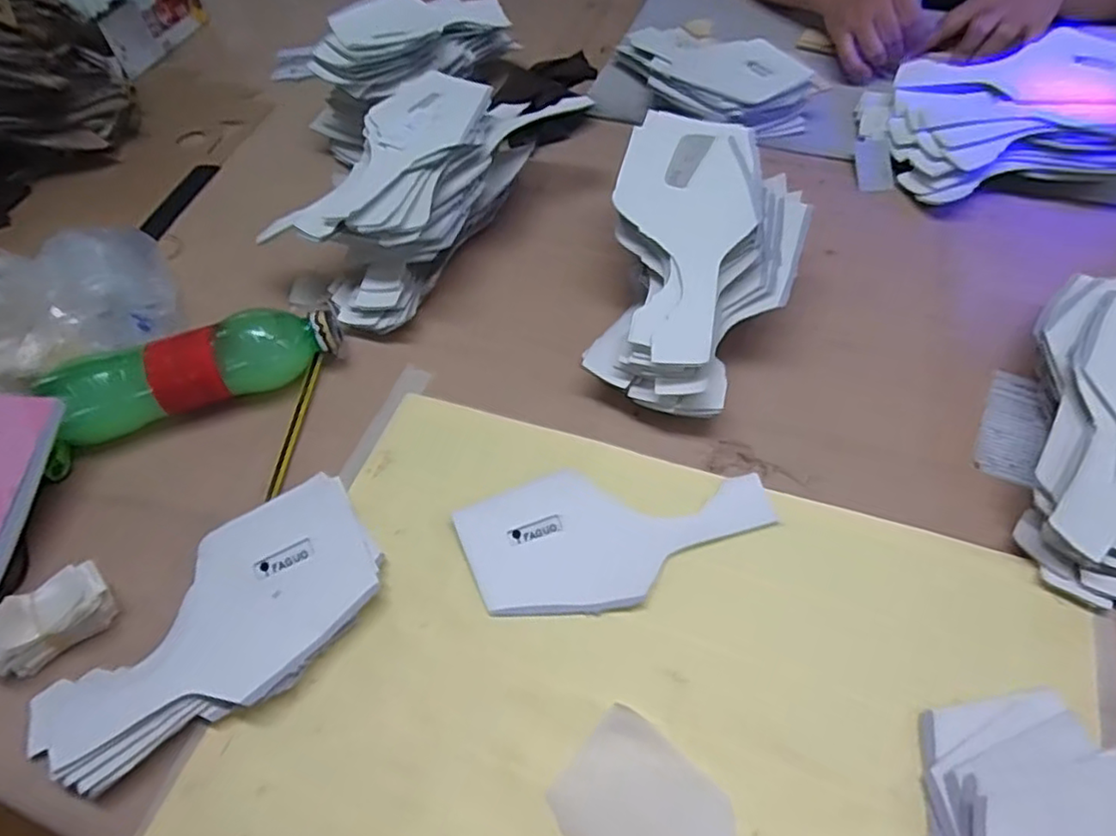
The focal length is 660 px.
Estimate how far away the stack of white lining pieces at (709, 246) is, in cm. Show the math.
Edges: (731, 125), (659, 412)
Physical size: about 20.9 cm
Apparent size = sqrt((731 - 659)^2 + (412 - 125)^2) = 296 px
Depth = focal length * physical size / apparent size = 660 * 20.9 / 296 = 46.6 cm
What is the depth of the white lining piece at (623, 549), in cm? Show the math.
Edges: (451, 520), (778, 520)
Physical size: about 20.5 cm
Apparent size = 778 - 451 = 327 px
Depth = focal length * physical size / apparent size = 660 * 20.5 / 327 = 41.4 cm
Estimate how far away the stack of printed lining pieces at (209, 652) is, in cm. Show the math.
Edges: (53, 781), (352, 503)
Physical size: about 23.6 cm
Apparent size = sqrt((352 - 53)^2 + (781 - 503)^2) = 408 px
Depth = focal length * physical size / apparent size = 660 * 23.6 / 408 = 38.2 cm
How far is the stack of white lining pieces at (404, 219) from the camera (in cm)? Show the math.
Edges: (571, 95), (361, 332)
Physical size: about 26.7 cm
Apparent size = sqrt((571 - 361)^2 + (332 - 95)^2) = 317 px
Depth = focal length * physical size / apparent size = 660 * 26.7 / 317 = 55.6 cm
